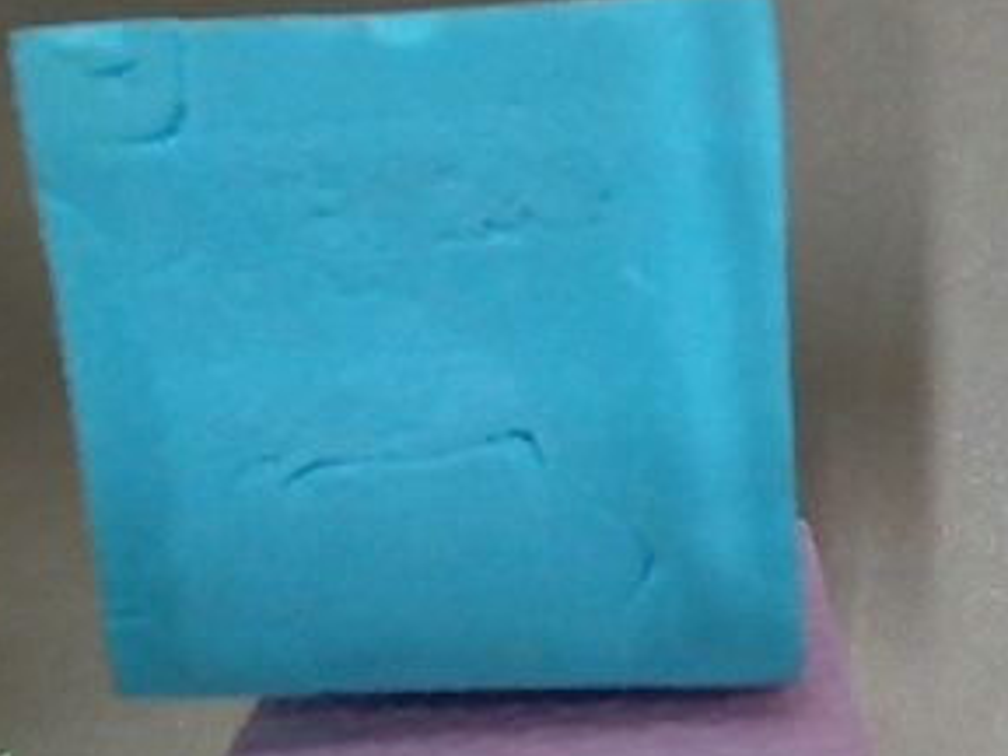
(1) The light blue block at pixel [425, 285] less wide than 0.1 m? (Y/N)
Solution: Y
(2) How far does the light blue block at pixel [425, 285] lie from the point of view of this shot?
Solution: It's about 11.0 cm away.
